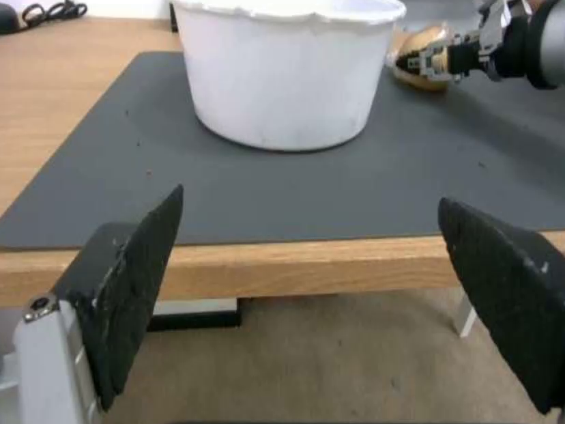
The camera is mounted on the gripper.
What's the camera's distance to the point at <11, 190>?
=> 0.258 meters.
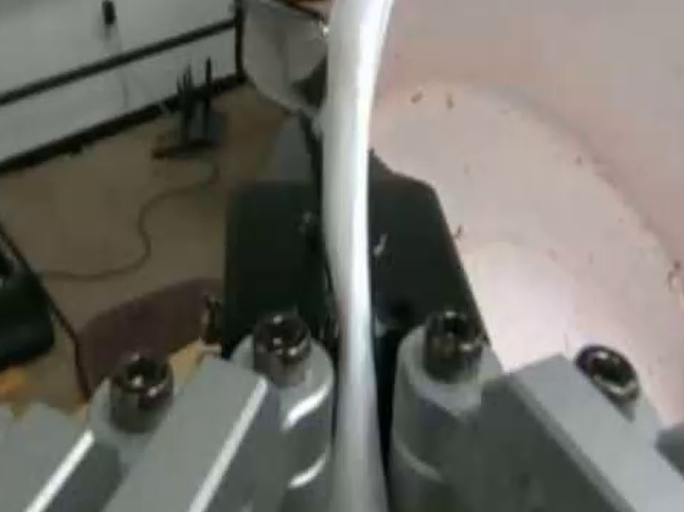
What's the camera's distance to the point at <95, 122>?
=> 2.907 meters.
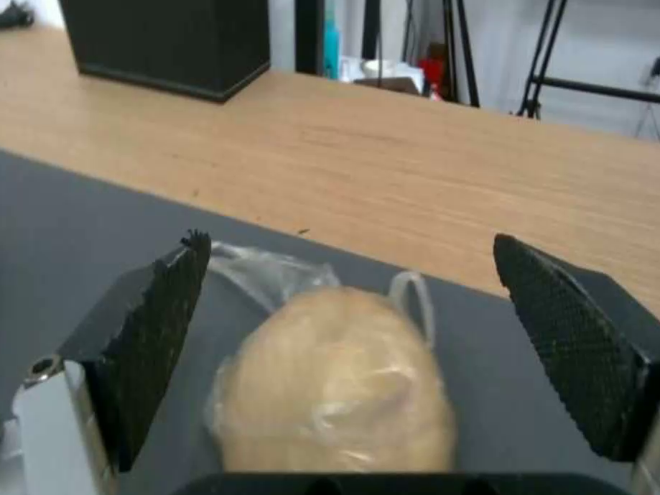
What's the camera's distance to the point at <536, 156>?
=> 0.307 meters.
